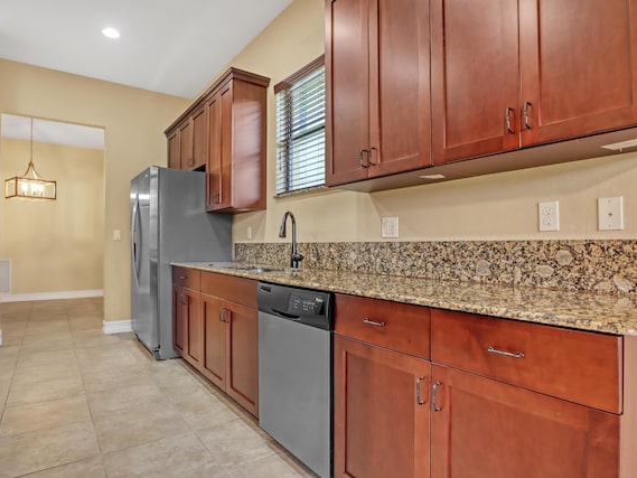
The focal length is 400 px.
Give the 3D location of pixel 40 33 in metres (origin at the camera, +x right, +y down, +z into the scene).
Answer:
(-2.53, -1.88, 3.54)

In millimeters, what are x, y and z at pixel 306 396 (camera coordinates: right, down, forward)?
(-56, 701, 1753)

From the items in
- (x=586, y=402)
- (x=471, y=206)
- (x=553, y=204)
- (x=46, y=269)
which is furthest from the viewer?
(x=46, y=269)

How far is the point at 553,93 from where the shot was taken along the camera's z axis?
1240 mm

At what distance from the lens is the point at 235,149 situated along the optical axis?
10.8 ft

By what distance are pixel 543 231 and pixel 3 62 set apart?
5.15 meters

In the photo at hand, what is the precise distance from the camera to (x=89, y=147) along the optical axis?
23.9ft

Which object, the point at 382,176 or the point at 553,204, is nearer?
the point at 553,204

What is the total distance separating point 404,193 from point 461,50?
2.64ft

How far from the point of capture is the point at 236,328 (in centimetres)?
243

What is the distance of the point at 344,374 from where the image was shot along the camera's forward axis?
1574 mm

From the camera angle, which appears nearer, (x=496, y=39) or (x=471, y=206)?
(x=496, y=39)

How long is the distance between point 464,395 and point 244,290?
4.77ft

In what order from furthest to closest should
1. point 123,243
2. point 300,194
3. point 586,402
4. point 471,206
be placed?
point 123,243 → point 300,194 → point 471,206 → point 586,402

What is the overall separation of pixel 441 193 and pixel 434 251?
11.3 inches

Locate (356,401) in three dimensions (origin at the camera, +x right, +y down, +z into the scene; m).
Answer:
(0.14, 0.62, 1.52)

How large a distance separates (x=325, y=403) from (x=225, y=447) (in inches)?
29.2

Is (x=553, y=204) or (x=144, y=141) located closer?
(x=553, y=204)

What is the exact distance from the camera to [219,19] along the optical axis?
11.0 ft

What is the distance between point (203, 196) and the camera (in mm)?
3778

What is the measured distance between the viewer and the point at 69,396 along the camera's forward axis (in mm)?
2669

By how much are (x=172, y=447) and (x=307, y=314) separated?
1.07 meters

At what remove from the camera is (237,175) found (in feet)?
10.8
